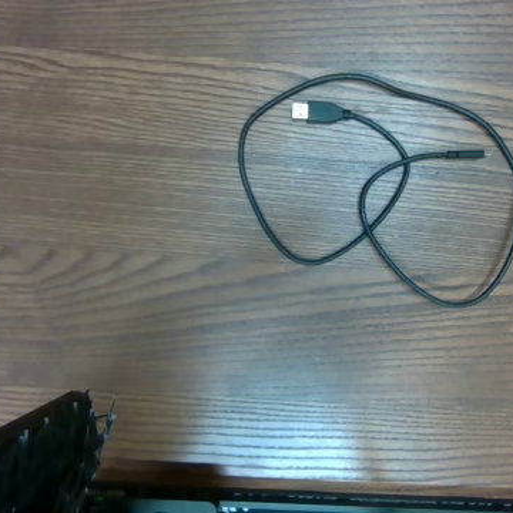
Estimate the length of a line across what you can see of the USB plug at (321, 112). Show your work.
True span ≈ 4.6 cm
Edge pixels: (292, 112), (349, 112)
Span in the image = 349 - 292 = 57 px
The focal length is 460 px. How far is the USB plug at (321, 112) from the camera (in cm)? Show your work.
Distance from the camera = focal length * true span / span in the image = 460 * 4.6 / 57 = 37.1 cm
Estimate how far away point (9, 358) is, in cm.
39.4
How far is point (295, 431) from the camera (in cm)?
41.1
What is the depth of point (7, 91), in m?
0.370
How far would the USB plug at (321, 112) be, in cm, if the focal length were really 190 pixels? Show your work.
Distance from the camera = focal length * true span / span in the image = 190 * 4.6 / 57 = 15.3 cm
